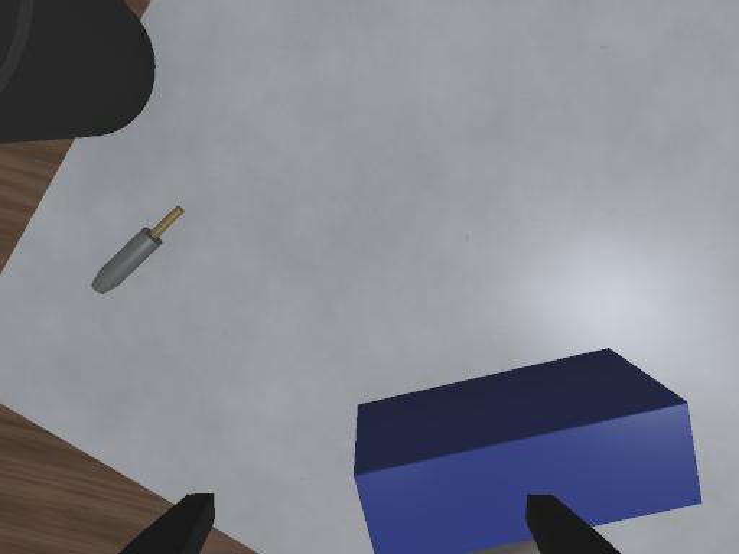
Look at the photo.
Now determine: the block at [517, 446] or the plug at [133, 254], which is farther from the camera?
Answer:
The plug
Judging from the image, how far is the plug at [133, 254] from the block at [517, 446]?
Answer:
6.9 in
dist point [184, 130] to point [98, 397]?
Answer:
5.2 in
How far away from the viewer does point [393, 238] sit?
Answer:
9.3 in
please estimate depth for point [95, 505]
Answer:
10.2 in
Report the depth value at point [184, 130].
Answer:
9.0 in
Work out how far point [541, 247] is from the camera's viewpoint.
Answer:
9.3 in
distance camera point [517, 224]
Answer:
9.3 in
